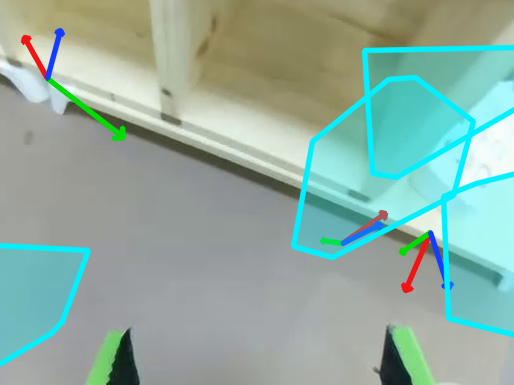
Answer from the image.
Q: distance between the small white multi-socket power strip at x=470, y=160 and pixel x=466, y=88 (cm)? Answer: Approximately 19.3 centimetres.
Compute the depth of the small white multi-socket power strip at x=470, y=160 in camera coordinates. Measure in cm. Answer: Roughly 41.2 centimetres.
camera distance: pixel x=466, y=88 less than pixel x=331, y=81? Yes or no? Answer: Yes
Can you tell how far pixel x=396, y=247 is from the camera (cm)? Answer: Estimated at 46.6 centimetres.
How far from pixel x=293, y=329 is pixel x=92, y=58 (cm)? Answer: Roughly 33.4 centimetres in a straight line.
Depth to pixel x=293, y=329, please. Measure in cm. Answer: Roughly 42.2 centimetres.
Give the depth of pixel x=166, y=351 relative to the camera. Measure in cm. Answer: About 39.9 centimetres.
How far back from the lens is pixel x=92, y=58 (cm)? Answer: About 42.0 centimetres.
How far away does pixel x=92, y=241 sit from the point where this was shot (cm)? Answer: Depth: 42.6 centimetres.
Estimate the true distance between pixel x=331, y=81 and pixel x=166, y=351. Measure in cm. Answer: Best guess: 30.9 centimetres.
